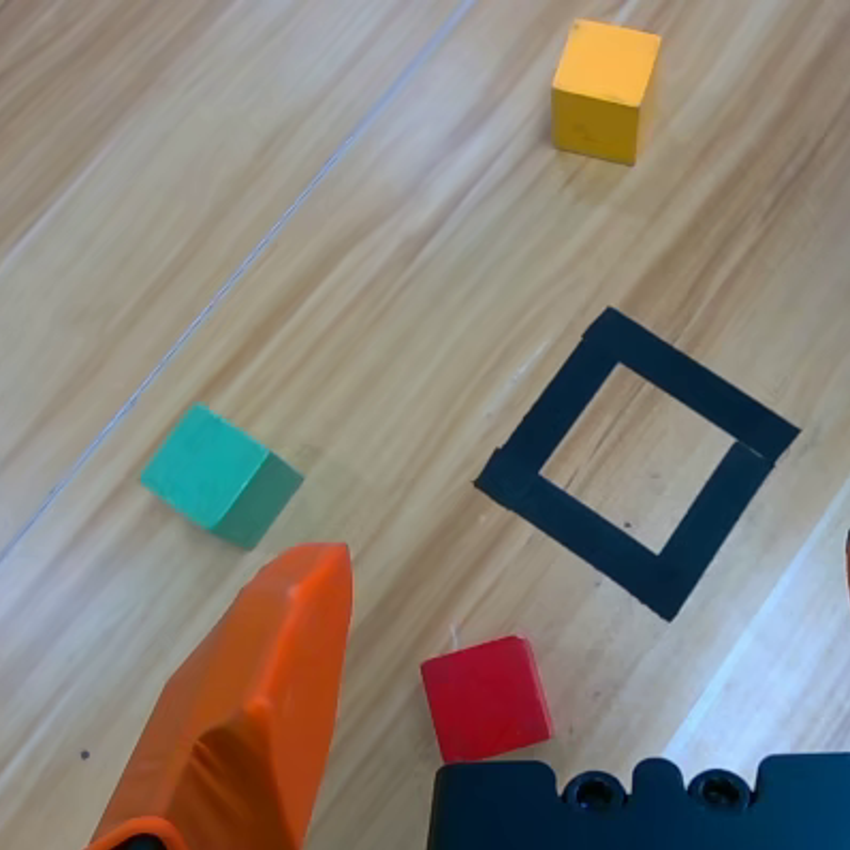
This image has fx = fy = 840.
1. The green cube at (212, 470): how wide?
A: 53 mm
B: 115 mm
C: 538 mm
D: 249 mm
A
2. Measure how far the red cube at (488, 703) and the green cube at (212, 470) are from each other.
A: 143 mm
B: 209 mm
A
3. What depth would a depth sensor at the camera report for the red cube at (488, 703)?
A: 306 mm
B: 830 mm
C: 504 mm
D: 1368 mm
A
